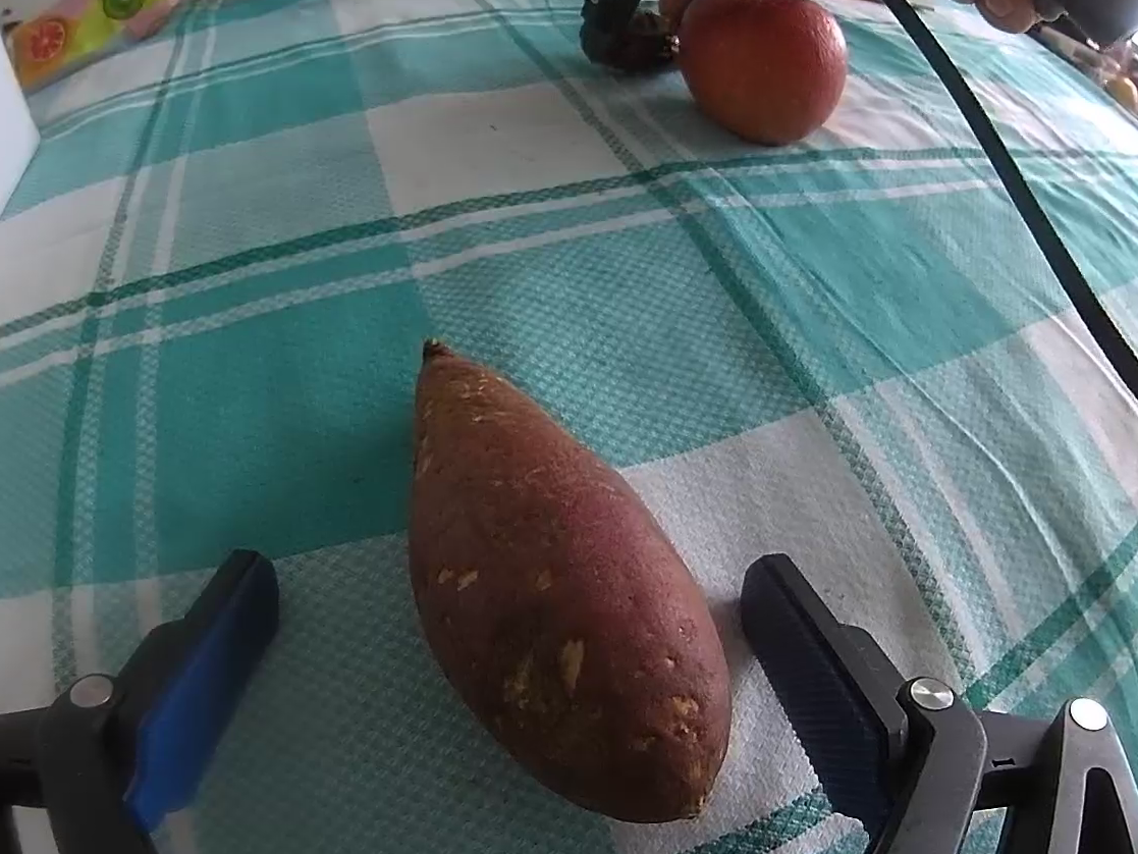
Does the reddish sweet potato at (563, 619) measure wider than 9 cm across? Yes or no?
No

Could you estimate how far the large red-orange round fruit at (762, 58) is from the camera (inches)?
7.1 in

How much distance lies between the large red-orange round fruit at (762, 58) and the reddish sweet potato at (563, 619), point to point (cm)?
19.3 cm

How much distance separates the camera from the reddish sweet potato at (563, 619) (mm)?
78 mm

